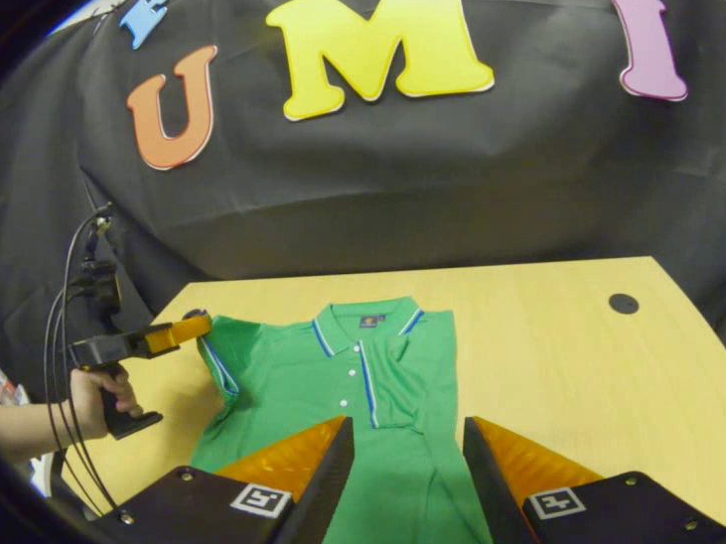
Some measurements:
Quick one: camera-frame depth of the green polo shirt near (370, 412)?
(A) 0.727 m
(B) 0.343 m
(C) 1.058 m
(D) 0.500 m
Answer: (B)
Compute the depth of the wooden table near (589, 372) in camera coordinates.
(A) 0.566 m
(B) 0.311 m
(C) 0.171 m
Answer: (B)
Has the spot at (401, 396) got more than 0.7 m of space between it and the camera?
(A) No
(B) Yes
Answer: (A)
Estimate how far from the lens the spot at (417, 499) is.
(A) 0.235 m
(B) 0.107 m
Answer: (A)
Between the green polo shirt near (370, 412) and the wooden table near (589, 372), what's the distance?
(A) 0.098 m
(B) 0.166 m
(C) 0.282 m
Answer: (C)
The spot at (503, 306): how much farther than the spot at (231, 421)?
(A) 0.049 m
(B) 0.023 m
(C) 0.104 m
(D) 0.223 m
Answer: (C)
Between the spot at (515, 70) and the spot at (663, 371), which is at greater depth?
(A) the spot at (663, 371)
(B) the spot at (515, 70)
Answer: (B)
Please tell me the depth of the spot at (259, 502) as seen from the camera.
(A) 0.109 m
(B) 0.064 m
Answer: (B)
